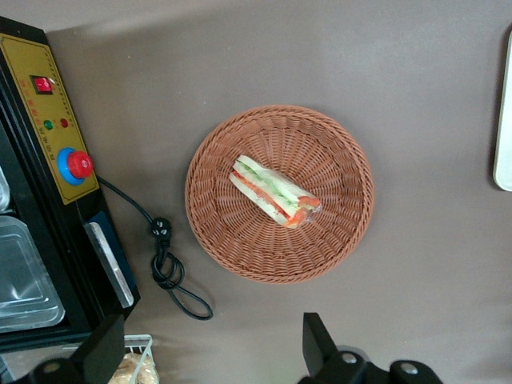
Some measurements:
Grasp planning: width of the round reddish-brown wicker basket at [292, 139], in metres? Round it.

0.29 m

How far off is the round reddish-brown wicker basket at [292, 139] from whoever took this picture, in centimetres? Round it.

50 cm

